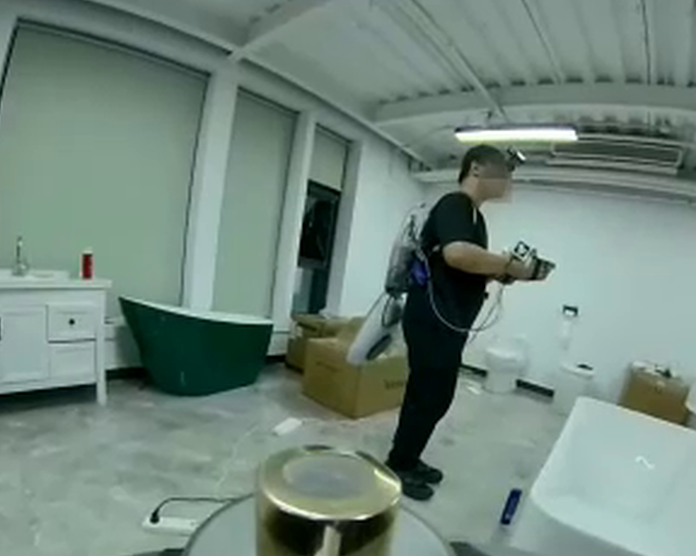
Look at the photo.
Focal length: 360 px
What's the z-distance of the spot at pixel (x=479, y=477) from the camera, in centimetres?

Approx. 187.5 cm

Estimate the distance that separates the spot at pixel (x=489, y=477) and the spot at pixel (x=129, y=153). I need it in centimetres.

Approx. 342.9 cm

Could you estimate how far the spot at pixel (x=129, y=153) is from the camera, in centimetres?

Approx. 262.2 cm

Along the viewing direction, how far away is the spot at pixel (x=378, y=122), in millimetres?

Approx. 4142 mm

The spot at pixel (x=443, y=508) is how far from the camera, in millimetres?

Approx. 1487 mm

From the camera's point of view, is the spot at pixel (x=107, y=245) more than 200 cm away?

Yes

